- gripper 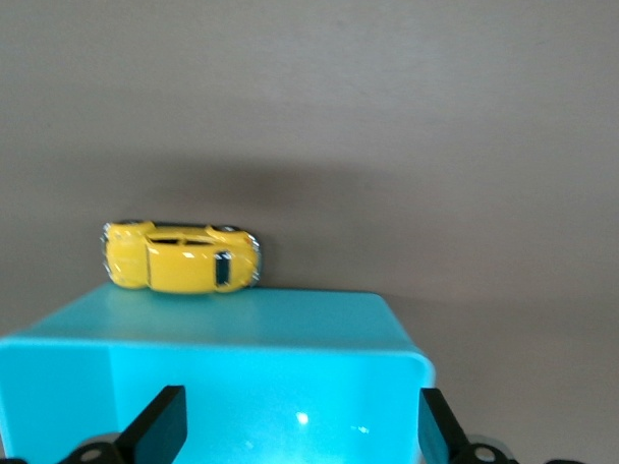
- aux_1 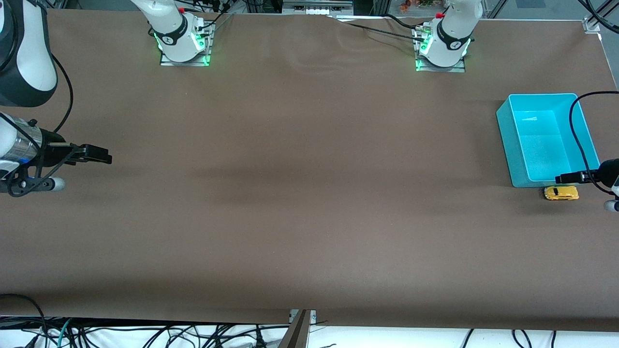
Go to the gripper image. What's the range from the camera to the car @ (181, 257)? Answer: 10.4 inches
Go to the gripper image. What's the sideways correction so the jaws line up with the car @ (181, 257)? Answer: Left: 3.5 inches
